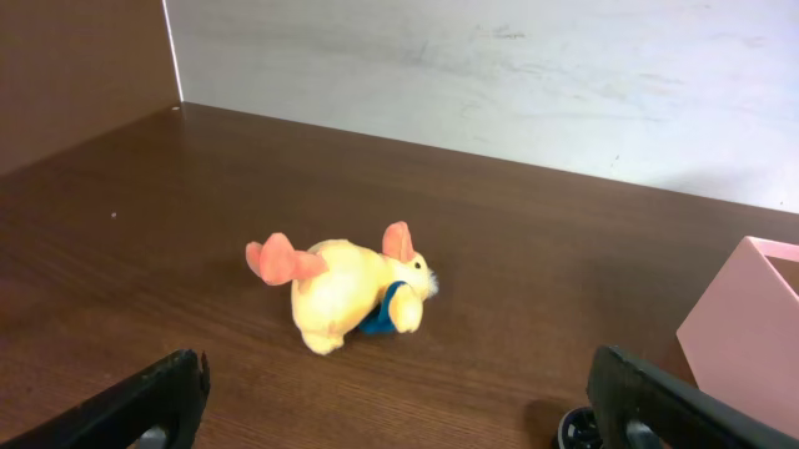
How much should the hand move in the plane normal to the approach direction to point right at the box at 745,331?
right: 0.223 m and down: 0.103 m
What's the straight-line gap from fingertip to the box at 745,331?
approximately 0.279 m
